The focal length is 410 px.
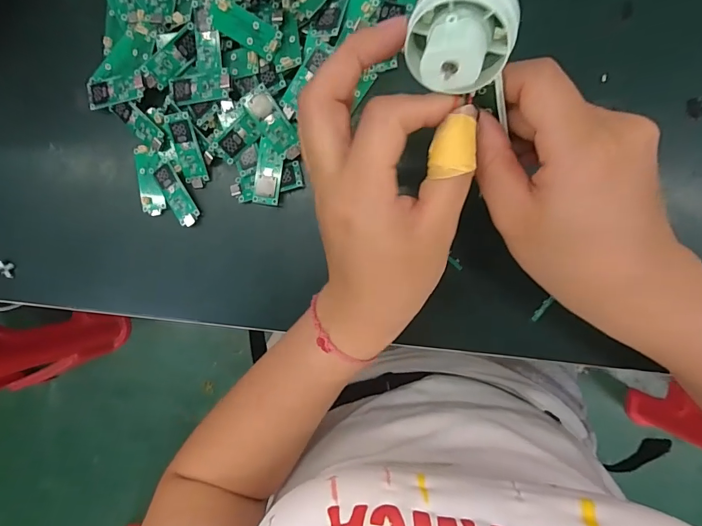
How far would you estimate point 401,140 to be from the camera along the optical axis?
167 millimetres

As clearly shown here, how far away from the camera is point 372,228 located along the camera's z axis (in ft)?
0.569

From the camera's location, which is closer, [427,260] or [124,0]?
[427,260]

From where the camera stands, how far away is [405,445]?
28.2 centimetres

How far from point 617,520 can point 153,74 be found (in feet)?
1.160

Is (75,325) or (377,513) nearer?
(377,513)

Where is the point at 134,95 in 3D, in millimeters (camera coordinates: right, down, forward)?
(-154, -119, 275)

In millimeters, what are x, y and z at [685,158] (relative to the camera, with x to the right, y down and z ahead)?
(200, -63, 271)

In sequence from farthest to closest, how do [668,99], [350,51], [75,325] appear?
[75,325] > [668,99] > [350,51]

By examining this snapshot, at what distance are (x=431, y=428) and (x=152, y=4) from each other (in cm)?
35.1

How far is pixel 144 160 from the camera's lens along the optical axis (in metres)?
0.289

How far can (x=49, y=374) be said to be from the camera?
0.952 m

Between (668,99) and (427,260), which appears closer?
(427,260)

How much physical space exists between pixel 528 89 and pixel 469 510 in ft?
0.570

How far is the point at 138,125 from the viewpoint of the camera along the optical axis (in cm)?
28.2

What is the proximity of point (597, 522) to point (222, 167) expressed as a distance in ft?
0.939

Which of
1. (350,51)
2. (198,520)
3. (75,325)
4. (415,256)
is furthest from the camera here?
(75,325)

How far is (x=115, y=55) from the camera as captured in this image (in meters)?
0.279

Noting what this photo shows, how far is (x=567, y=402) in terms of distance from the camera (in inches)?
16.20

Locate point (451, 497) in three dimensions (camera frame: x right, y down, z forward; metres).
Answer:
(0.043, 0.103, 0.181)

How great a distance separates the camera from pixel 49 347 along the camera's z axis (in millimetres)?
868

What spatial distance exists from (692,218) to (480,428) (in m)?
0.187

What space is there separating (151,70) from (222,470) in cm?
27.5
